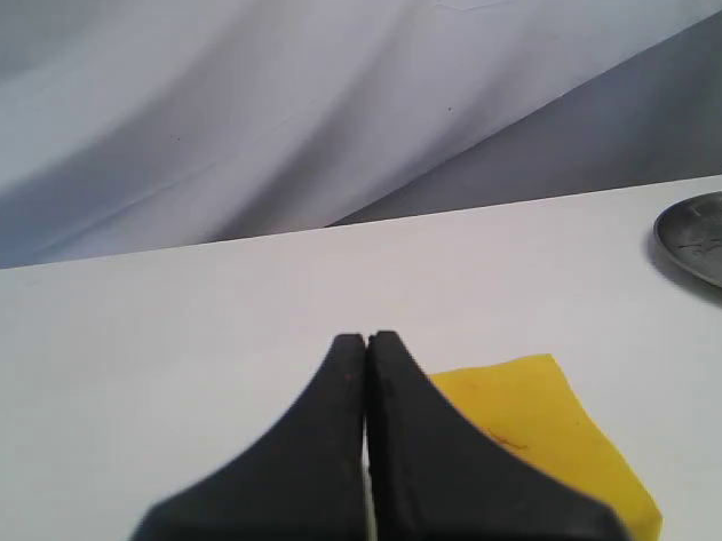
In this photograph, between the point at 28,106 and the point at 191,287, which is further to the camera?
the point at 28,106

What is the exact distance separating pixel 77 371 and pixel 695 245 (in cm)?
47.6

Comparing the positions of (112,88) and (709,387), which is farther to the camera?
(112,88)

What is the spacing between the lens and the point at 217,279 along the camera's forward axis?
1.644 feet

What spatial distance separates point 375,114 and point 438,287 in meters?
0.32

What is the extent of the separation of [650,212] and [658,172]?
329 mm

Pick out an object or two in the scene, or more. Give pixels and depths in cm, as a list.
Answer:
- plate (701, 238): 45.7 cm
- yellow sponge (534, 419): 24.9 cm

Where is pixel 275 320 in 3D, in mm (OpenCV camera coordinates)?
(-66, 39, 437)

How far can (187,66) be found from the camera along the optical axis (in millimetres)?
617

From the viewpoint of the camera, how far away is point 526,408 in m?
0.25

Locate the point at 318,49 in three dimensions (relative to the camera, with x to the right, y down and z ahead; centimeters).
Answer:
(-4.8, -25.2, 63.3)

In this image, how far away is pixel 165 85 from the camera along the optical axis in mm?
622

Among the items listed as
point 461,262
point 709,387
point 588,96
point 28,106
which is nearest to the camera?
point 709,387

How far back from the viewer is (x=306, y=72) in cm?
64.7

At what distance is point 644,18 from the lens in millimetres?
671

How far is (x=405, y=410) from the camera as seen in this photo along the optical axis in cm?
8.5

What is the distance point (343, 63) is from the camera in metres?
0.65

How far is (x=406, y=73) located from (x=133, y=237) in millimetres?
394
